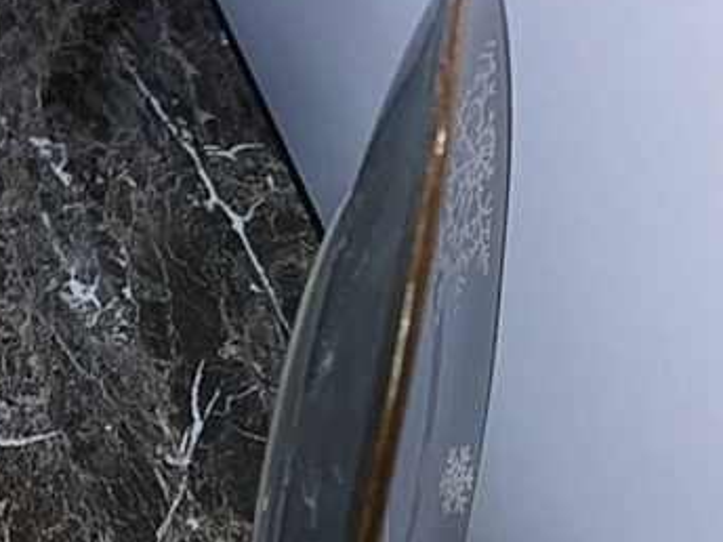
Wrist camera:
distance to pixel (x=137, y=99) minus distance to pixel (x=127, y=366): 0.116 m.
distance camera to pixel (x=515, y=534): 0.565 m.
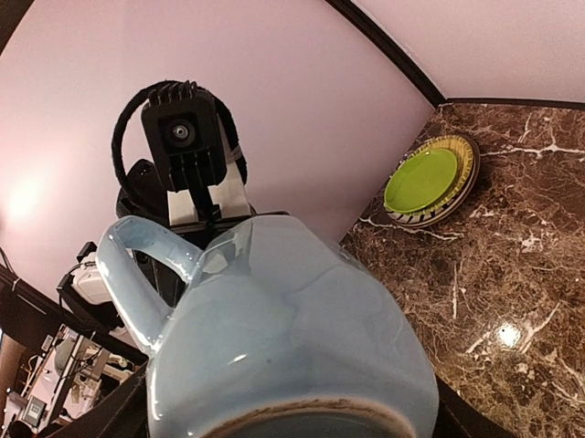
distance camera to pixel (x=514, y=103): 0.444 m.
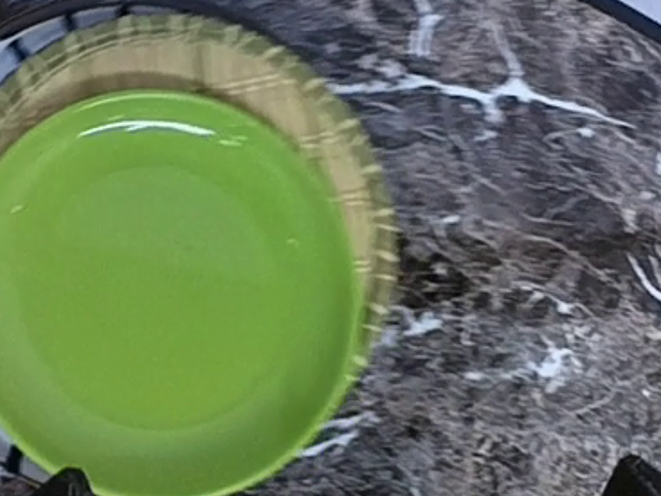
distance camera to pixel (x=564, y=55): 0.361 m.
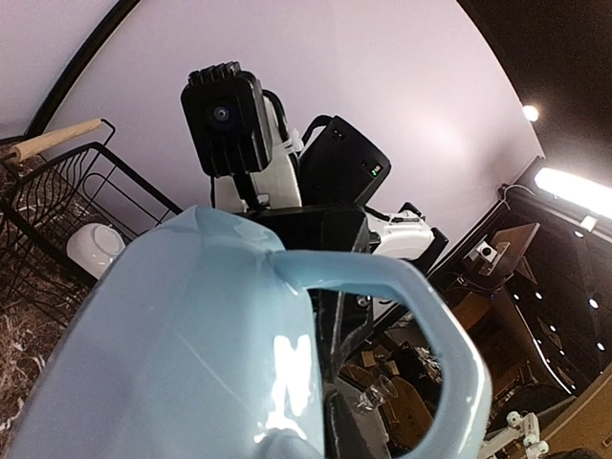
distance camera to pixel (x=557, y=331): 3.775 m.
